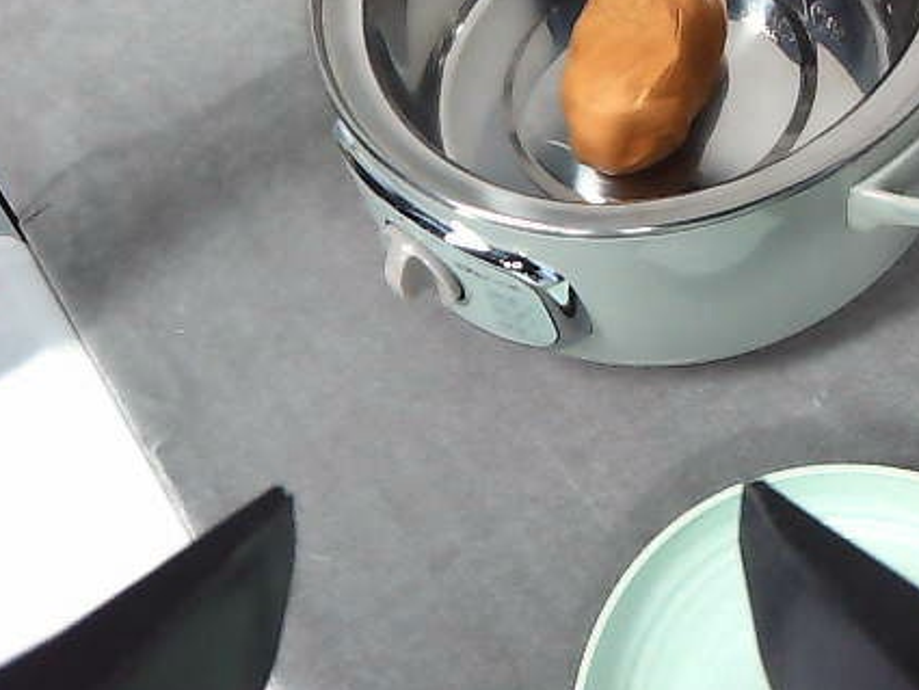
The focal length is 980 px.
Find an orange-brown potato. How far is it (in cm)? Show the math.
Pixel: (641, 74)
Edge pixels: (569, 47), (717, 79)
Apparent size = √((717 - 569)² + (79 - 47)²) = 151 px
True size ≈ 6.0 cm
Distance = focal length × true size / apparent size = 980 × 6.0 / 151 = 38.9 cm
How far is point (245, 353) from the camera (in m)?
0.464
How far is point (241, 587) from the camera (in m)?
0.103
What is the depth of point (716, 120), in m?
0.415
